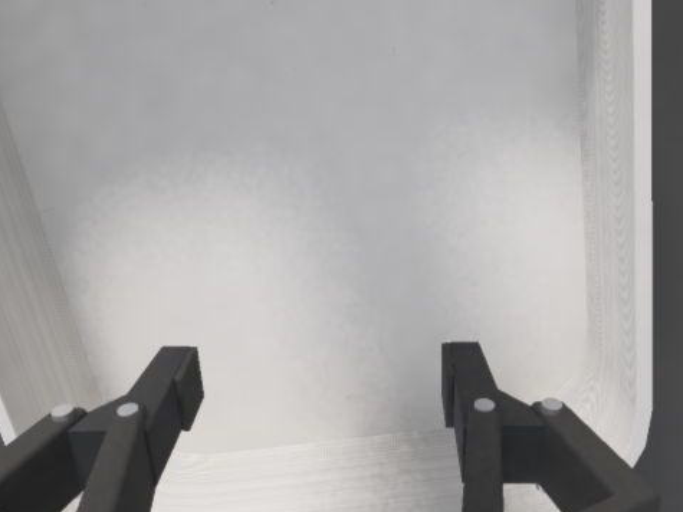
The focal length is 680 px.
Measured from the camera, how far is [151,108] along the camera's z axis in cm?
29.2

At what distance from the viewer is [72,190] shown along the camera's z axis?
12.14 inches

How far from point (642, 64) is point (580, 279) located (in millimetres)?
127

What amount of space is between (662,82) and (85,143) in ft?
0.82

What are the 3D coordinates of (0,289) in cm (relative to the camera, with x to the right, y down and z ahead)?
(-13.5, 1.3, 27.9)

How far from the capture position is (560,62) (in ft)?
0.90

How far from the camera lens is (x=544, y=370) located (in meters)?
0.33

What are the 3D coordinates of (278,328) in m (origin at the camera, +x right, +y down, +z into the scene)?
(-0.030, 0.035, 0.331)

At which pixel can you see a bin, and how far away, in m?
(276, 148), 0.296 m

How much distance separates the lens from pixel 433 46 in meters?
0.28

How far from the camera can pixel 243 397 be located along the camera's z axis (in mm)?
347

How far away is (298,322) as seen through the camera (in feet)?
1.08

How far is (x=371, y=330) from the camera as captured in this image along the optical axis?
1.078ft

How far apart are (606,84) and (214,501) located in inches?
9.94
